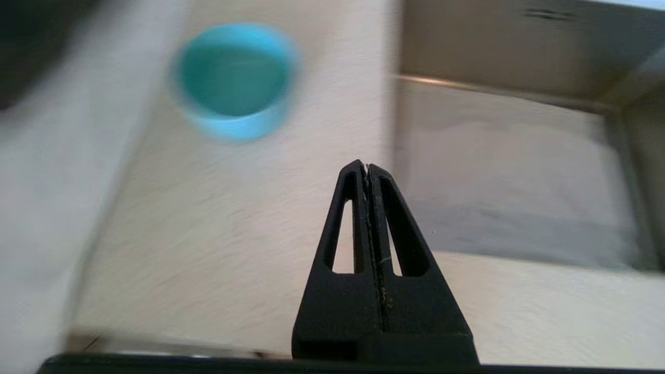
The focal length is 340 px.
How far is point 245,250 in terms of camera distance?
1.049ft

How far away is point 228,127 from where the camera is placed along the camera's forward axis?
33.9 cm

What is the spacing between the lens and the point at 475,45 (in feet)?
1.507

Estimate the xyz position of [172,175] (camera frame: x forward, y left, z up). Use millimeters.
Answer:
(344, 167, 14)

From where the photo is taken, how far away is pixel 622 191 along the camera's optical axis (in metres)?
0.466

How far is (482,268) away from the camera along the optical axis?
13.00 inches

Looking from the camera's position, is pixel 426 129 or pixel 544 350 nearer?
pixel 544 350

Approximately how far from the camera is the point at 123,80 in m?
0.368

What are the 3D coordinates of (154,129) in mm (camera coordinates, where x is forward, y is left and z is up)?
(362, 196, 65)

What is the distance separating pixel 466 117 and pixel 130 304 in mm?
476

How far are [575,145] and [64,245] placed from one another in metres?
0.650

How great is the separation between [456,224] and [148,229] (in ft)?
1.128

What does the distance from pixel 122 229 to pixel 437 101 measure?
443mm

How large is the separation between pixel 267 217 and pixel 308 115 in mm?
134

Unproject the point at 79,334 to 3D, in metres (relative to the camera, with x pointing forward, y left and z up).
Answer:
(0.280, 0.215, -0.123)

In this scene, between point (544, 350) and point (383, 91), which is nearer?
point (544, 350)

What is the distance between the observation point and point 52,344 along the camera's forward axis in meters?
0.275

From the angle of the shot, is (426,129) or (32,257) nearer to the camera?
(32,257)

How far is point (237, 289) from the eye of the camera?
304 millimetres

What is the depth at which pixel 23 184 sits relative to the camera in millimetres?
308

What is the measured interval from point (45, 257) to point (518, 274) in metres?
0.446
